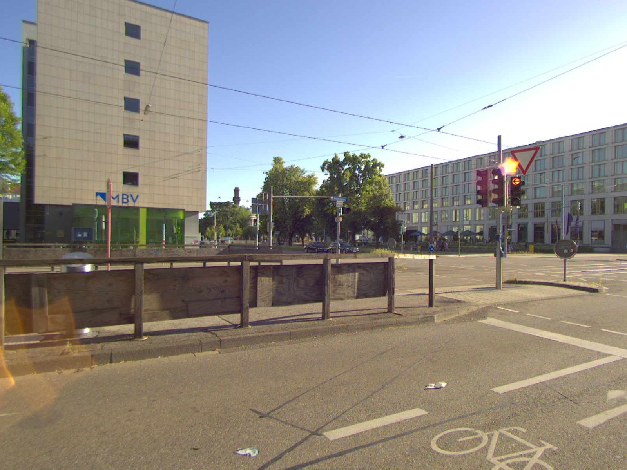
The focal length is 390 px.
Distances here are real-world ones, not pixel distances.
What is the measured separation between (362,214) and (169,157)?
33313mm

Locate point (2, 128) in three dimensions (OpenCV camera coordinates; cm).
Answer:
(-2198, -725, 2800)

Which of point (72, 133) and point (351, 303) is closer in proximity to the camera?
point (351, 303)

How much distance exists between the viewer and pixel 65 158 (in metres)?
33.8

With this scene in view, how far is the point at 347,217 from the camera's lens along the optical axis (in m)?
66.8

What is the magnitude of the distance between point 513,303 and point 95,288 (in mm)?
8348

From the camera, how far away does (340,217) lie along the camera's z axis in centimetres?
7102

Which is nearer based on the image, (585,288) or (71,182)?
(585,288)

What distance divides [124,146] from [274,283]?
35.3 meters

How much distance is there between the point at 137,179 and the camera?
3653 cm

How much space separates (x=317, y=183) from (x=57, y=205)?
4469 cm

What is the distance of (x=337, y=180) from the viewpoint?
2566 inches

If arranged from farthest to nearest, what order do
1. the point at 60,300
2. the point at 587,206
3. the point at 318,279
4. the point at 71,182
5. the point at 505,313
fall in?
the point at 587,206
the point at 71,182
the point at 505,313
the point at 318,279
the point at 60,300

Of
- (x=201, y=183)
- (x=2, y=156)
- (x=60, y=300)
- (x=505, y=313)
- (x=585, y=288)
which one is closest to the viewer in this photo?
(x=60, y=300)

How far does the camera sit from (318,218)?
239ft

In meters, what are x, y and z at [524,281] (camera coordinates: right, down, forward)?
(7.07, 1.49, 12.75)

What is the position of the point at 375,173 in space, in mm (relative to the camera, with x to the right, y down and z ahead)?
(11004, -10492, 68097)

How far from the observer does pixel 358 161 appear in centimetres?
6680

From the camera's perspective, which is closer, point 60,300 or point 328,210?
point 60,300

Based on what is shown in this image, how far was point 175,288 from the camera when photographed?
5.35m

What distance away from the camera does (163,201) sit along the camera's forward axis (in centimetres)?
3761

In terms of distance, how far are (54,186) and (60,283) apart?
114 feet

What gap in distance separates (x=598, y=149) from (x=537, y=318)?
8522 centimetres
